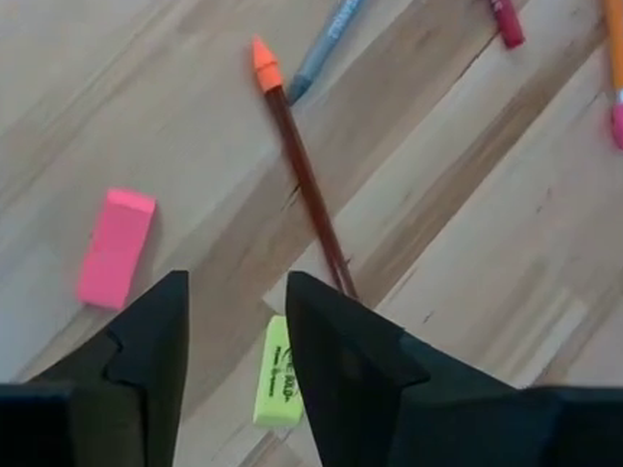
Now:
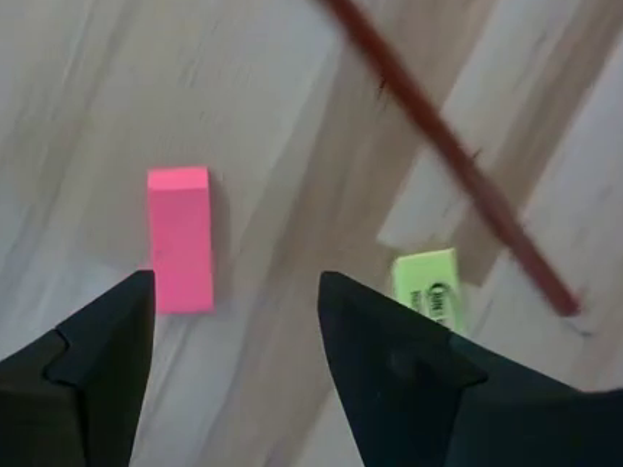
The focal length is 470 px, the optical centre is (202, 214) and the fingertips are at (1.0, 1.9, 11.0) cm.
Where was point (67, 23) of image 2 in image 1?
[90, 65]
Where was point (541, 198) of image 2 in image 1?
[383, 308]
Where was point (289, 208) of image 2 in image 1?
[205, 252]
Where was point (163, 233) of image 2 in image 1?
[106, 236]
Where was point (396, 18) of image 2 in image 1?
[318, 148]
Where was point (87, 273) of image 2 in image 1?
[31, 248]
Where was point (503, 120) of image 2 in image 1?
[371, 243]
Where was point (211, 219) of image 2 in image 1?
[146, 238]
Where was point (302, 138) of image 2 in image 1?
[231, 204]
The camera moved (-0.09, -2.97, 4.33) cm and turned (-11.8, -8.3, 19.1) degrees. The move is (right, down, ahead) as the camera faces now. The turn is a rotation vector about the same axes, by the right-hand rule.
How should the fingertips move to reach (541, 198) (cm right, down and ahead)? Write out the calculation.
In image 1: (383, 308)
Lens distortion: small
With the camera's turn undone = (383, 308) rotated by (11.8, 8.3, -19.1) degrees = (470, 135)
Disparity in x = 470 - 541 = -71 px
Pixels from centre = 470 - 202 = 268 px
Depth = (focal length * move right - pixels from centre * move ahead) / disparity = (470 * (-0.09) - 268 * 4.33) / (-71) = (-42.3 - 1160.44) / (-71) = -1202.74 / (-71) = 16.9 cm
Right of the camera = (x - centre x) * depth / focal length = (541 - 202) * 16.9 / 470 = 12.2 cm
Down from the camera = (y - centre y) * depth / focal length = (198 - 214) * 16.9 / 470 = -0.6 cm
From the fingertips = (right, down, depth) - fingertips = (12.2, -0.6, 16.9) - (1.0, 1.9, 11.0) = (11.2, -2.5, 5.9) cm
Between the fingers? no
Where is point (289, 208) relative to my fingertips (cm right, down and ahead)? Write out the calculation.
In image 1: (205, 252)
Lens distortion: small
With the camera's turn undone = (205, 252) rotated by (11.8, 8.3, -19.1) degrees = (269, 142)
Disparity in y = 142 - 208 = -66 px
Pixels from centre = 142 - 214 = -72 px
Depth = (focal length * move down - pixels from centre * move ahead) / disparity = (470 * (-2.97) - (-72) * 4.33) / (-66) = (-1395.9 - (-311.76)) / (-66) = -1084.14 / (-66) = 16.4 cm
Right of the camera = (x - centre x) * depth / focal length = (289 - 202) * 16.4 / 470 = 3.0 cm
Down from the camera = (y - centre y) * depth / focal length = (208 - 214) * 16.4 / 470 = -0.2 cm
From the fingertips = (right, down, depth) - fingertips = (3.0, -0.2, 16.4) - (1.0, 1.9, 11.0) = (2.0, -2.1, 5.4) cm
Between the fingers? no
